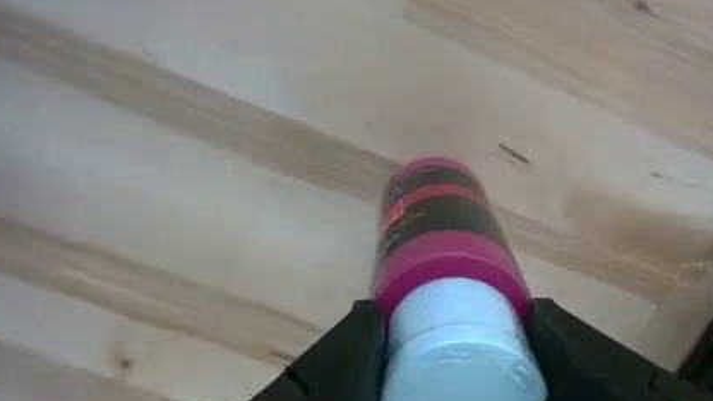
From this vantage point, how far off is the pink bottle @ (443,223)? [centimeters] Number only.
11.9
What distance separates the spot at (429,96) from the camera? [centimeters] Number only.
18.7
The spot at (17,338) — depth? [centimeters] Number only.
23.9
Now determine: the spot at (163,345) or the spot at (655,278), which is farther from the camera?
spot at (163,345)
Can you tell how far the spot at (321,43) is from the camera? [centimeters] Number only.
18.7
